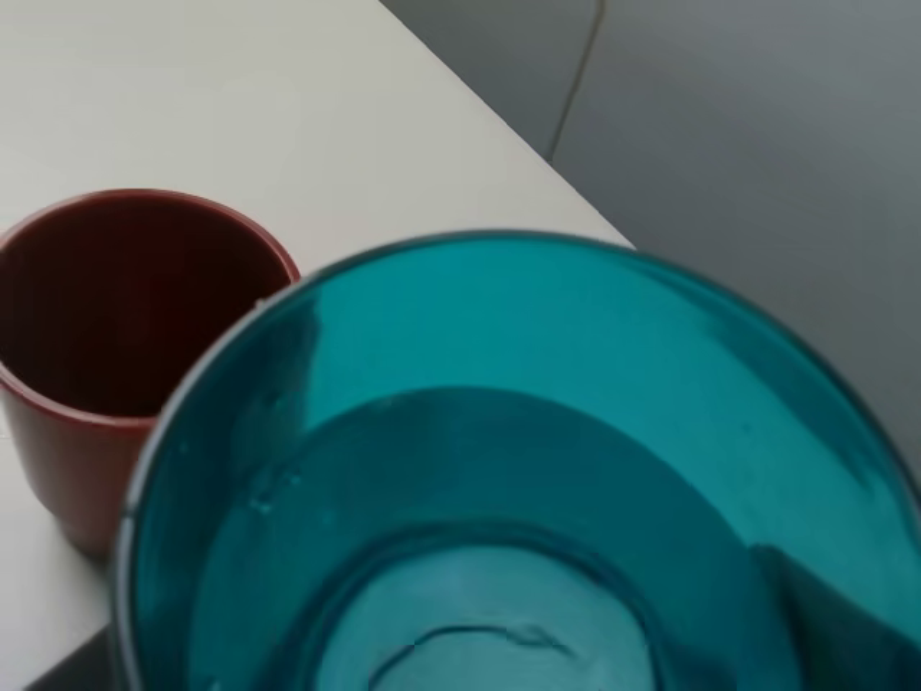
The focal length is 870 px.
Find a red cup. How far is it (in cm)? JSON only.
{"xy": [123, 281], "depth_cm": 27.4}
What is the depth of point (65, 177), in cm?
36.9
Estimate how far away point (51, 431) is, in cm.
21.5
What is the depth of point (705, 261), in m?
0.509
